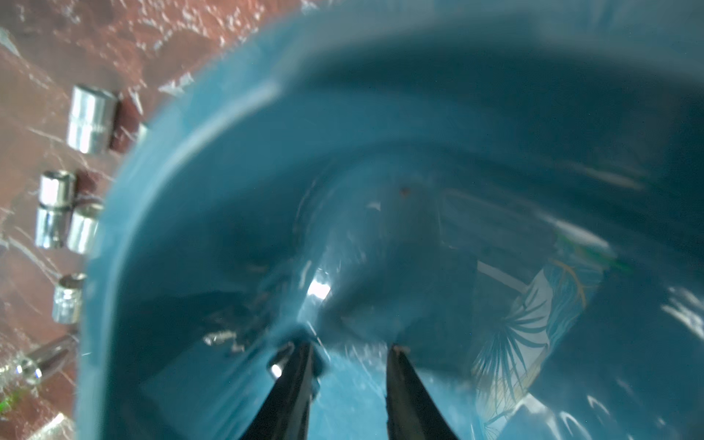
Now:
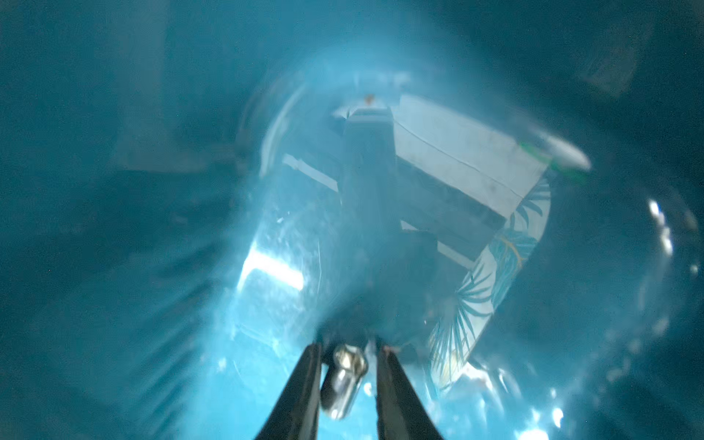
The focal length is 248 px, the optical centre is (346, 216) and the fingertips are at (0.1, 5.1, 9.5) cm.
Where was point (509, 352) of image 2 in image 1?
[575, 392]
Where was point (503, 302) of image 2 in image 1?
[558, 337]
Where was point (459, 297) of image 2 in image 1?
[507, 324]
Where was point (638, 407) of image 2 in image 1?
out of view
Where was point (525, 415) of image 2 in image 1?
out of view
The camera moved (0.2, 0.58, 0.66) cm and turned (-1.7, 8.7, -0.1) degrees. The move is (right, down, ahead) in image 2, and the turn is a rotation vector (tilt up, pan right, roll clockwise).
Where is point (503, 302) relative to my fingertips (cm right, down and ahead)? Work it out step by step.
In image 1: (558, 337)
Lens distortion: small, but non-square pixels can throw off triangulation
Depth ≈ 8.7 cm
Right of the camera ≈ 5.5 cm
Down from the camera ≈ 2.8 cm
Offset = (right, down, depth) − fingertips = (5.5, 2.8, 8.7) − (0.1, 5.1, 9.5) = (5.4, -2.3, -0.8) cm
Between the fingers? no
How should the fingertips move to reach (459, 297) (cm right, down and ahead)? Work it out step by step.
In image 1: (507, 324)
Lens distortion: small, but non-square pixels can throw off triangulation
Depth ≈ 8.8 cm
Right of the camera ≈ 4.0 cm
Down from the camera ≈ 2.7 cm
Offset = (right, down, depth) − fingertips = (4.0, 2.7, 8.8) − (0.1, 5.1, 9.5) = (3.9, -2.4, -0.7) cm
Between the fingers? no
